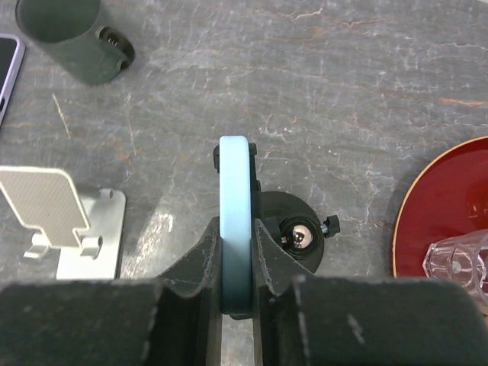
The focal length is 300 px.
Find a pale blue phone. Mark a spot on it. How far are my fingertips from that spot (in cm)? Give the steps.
Where the fingertips would meet: pixel (238, 225), depth: about 14.9 cm
Pale blue phone: pixel (234, 175), depth: about 12.4 cm
Forward = object depth - fingertip depth = 12.4 - 14.9 = -2.5 cm
Right of the fingertips: about -0.1 cm
Down from the fingertips: about -2.4 cm
Total distance = sqrt(forward^2 + right^2 + down^2) = sqrt((-2.5)^2 + (-0.1)^2 + (-2.4)^2) = 3.5 cm
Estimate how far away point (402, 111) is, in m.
0.374
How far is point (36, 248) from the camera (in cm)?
28.6
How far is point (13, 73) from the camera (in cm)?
38.5
